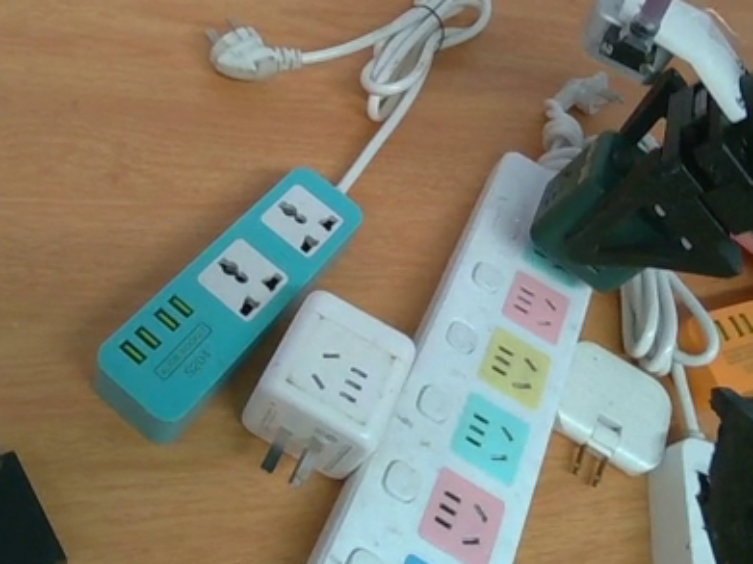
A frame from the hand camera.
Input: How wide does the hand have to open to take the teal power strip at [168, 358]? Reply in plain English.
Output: Roughly 4.9 centimeters.
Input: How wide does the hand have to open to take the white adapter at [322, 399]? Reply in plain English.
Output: Roughly 5.6 centimeters.
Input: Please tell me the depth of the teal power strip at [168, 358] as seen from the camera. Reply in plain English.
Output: The camera is 33.6 centimeters from the teal power strip at [168, 358].
